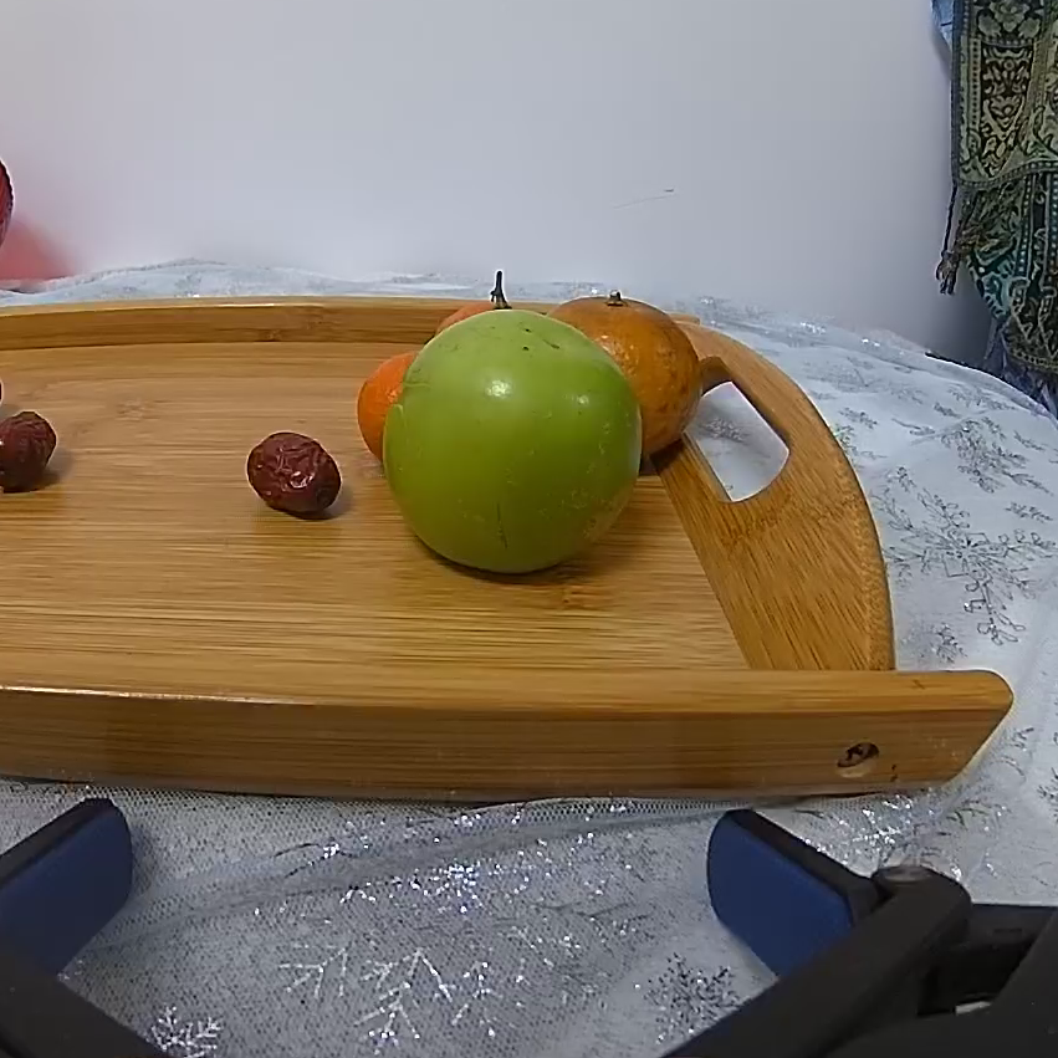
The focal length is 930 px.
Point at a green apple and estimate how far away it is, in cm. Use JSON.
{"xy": [511, 444], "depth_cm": 18.7}
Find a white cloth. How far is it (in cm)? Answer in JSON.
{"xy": [1056, 612], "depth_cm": 22.6}
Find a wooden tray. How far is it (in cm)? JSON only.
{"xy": [185, 699], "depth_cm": 14.6}
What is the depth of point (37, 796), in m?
0.158
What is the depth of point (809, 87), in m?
0.582
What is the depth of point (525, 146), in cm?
62.0
